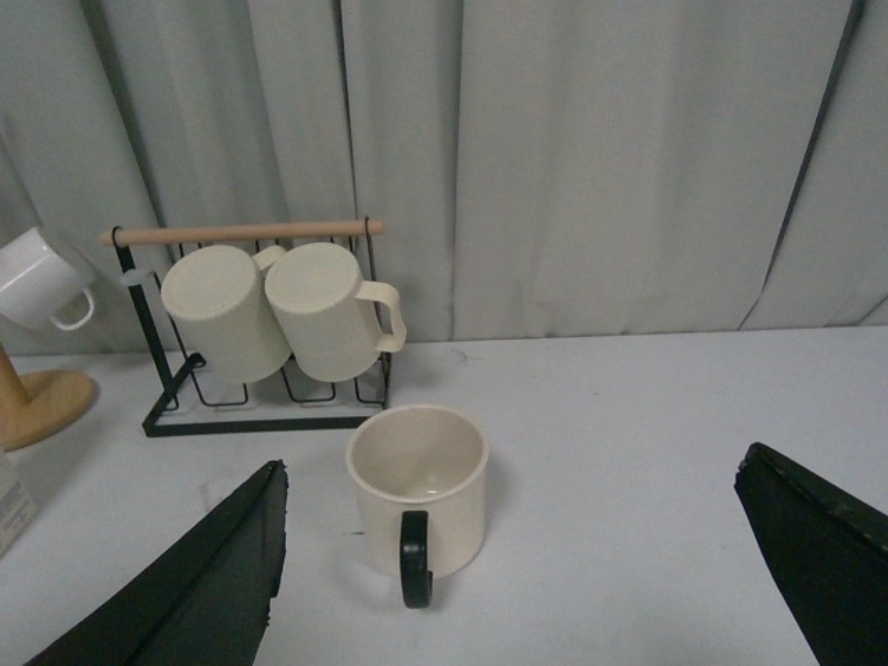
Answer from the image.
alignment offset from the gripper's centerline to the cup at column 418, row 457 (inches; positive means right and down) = (-1.1, 8.6)
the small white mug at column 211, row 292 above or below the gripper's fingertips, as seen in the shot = above
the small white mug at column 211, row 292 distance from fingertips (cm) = 35.8
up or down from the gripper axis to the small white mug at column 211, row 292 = down
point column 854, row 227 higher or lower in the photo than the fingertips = higher
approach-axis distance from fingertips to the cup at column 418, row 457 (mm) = 244
